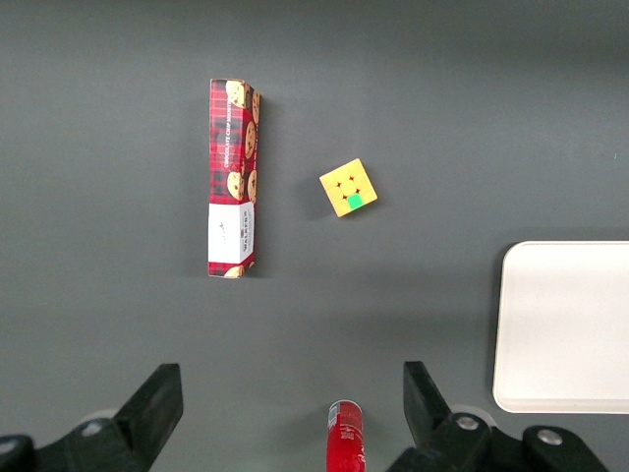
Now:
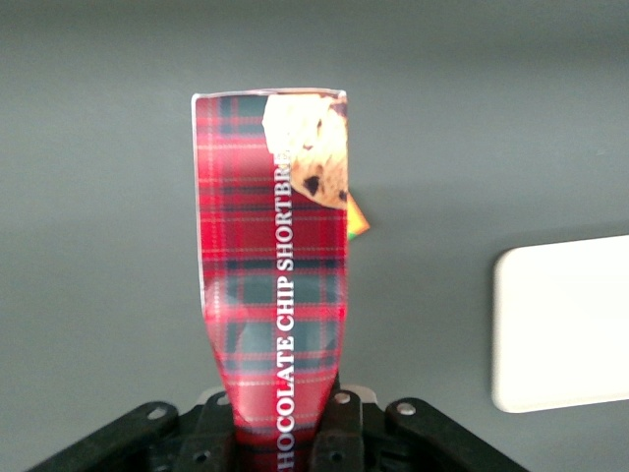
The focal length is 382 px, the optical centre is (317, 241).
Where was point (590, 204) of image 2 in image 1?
[602, 206]
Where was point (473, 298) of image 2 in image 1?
[475, 288]
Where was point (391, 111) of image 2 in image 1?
[410, 96]
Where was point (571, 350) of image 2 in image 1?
[573, 356]
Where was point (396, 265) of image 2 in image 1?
[402, 245]
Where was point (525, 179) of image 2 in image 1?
[536, 175]
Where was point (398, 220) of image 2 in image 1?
[407, 201]
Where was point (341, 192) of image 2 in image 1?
moved
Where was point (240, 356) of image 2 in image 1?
moved
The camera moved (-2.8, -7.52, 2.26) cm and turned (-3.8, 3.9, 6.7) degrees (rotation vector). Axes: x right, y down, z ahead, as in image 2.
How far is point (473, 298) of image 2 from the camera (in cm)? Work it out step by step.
Match in image 1: (475, 288)
Lens distortion: small
Corrected for the turn = (475, 288) rotated by (3.8, -3.9, -6.7) degrees = (448, 245)
Disparity in y = 245 - 298 = -53 px
Pixels from centre = 245 - 241 = 4 px
Depth = (focal length × move down - pixels from centre × move ahead) / disparity = (382 × (-7.52) - 4 × 2.26) / (-53) = (-2872.64 - 9.04) / (-53) = -2881.68 / (-53) = 54.4 cm
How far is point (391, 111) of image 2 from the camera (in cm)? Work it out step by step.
Match in image 1: (410, 96)
Lens distortion: small
Corrected for the turn = (410, 96) rotated by (3.8, -3.9, -6.7) degrees = (366, 60)
Disparity in y = 60 - 111 = -51 px
Pixels from centre = 60 - 241 = -181 px
Depth = (focal length × move down - pixels from centre × move ahead) / disparity = (382 × (-7.52) - (-181) × 2.26) / (-51) = (-2872.64 - (-409.06)) / (-51) = -2463.58 / (-51) = 48.3 cm
